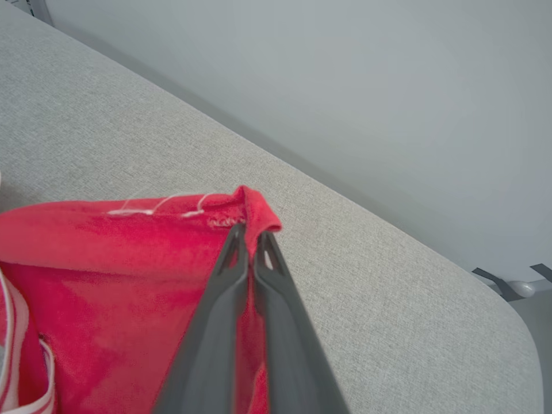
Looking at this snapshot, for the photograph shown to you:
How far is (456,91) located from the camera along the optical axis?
35.6 cm

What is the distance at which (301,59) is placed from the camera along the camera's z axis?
40.8 cm

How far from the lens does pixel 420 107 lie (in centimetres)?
38.9

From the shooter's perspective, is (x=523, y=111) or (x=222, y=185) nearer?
(x=222, y=185)

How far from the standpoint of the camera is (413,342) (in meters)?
0.27

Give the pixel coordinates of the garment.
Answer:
(114, 259)

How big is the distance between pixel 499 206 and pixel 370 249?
0.27 meters

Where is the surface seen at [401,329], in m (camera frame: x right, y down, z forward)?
(0.115, 0.114, 0.275)

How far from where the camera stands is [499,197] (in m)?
0.44

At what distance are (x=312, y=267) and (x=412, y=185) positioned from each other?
297 mm

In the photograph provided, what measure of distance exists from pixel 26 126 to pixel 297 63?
1.139 ft

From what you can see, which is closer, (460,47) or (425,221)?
(460,47)

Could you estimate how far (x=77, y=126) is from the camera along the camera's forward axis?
25.2 cm

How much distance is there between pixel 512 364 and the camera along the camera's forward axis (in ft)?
1.02

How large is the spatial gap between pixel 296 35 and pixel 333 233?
0.28m

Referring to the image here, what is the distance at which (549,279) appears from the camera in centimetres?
50.5

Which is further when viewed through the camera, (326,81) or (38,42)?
(326,81)

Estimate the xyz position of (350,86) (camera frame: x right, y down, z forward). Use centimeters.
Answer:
(10.3, -16.8, 40.8)
